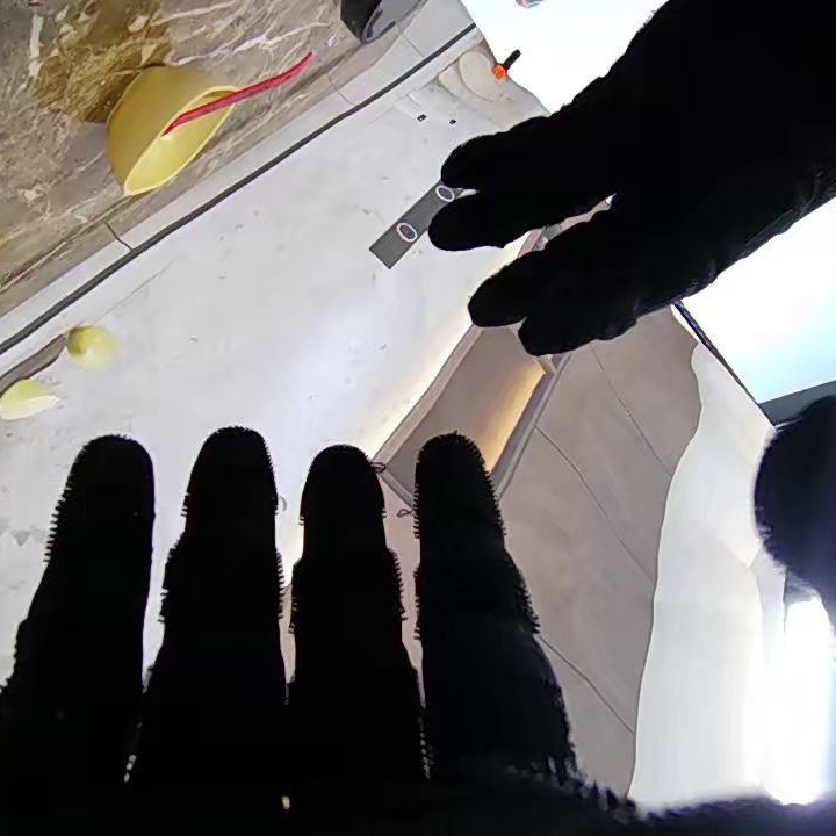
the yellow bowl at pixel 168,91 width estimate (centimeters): 8.2
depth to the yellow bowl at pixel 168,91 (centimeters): 37.1
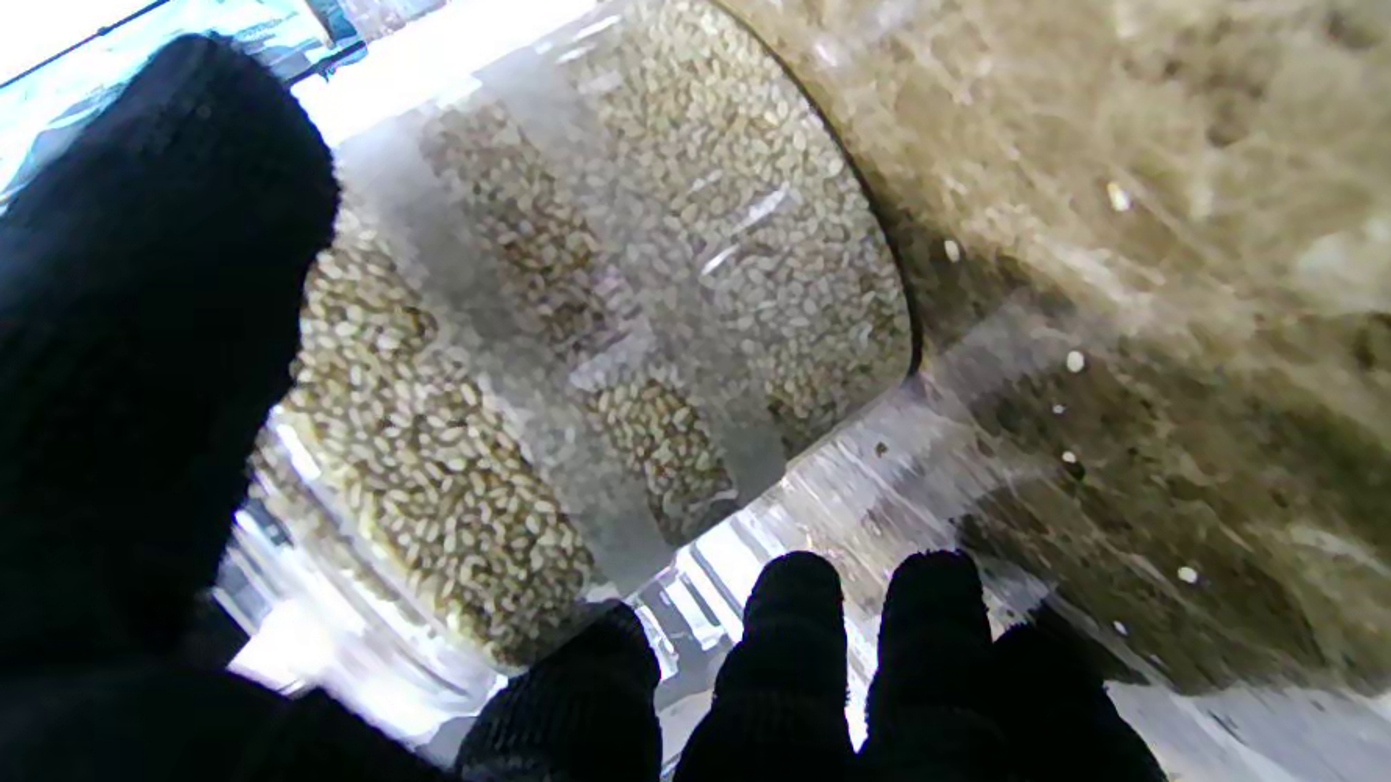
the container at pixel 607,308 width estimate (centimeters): 8.2
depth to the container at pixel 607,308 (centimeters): 10.4
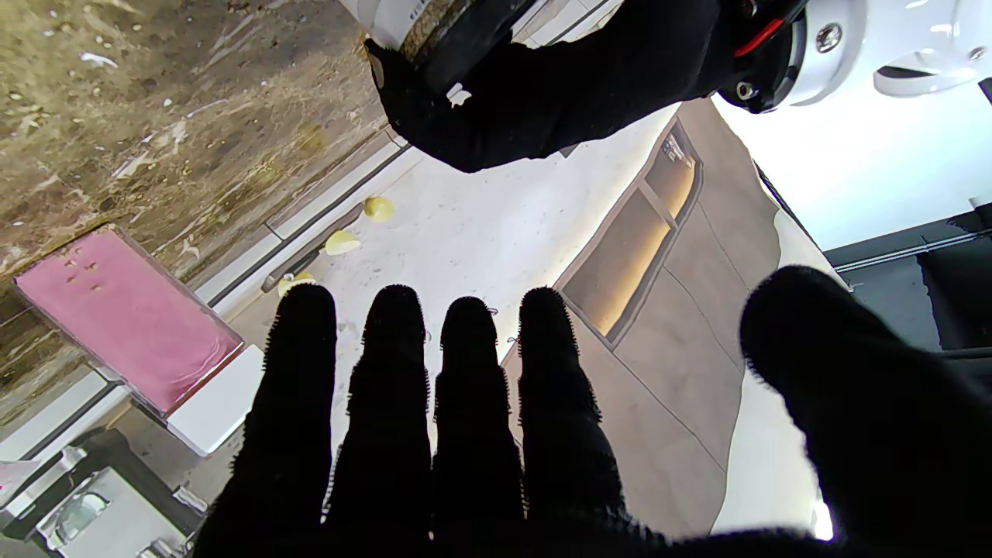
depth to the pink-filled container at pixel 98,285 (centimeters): 22.9
